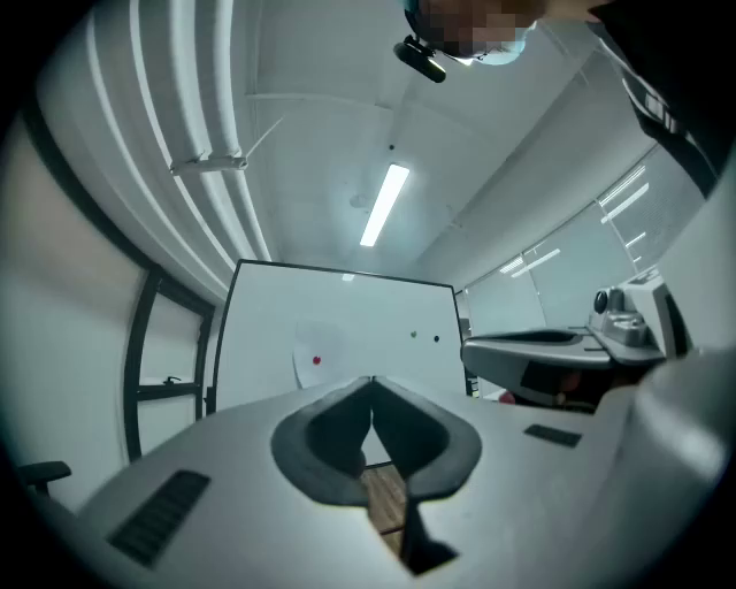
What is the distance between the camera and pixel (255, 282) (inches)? 26 inches.
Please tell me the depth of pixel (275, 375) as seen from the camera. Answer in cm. 57 centimeters.
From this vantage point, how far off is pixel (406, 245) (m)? 2.69 meters.
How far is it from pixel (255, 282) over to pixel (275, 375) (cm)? 40 centimeters.
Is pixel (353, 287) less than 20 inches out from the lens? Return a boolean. False
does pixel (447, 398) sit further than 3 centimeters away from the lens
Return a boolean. True
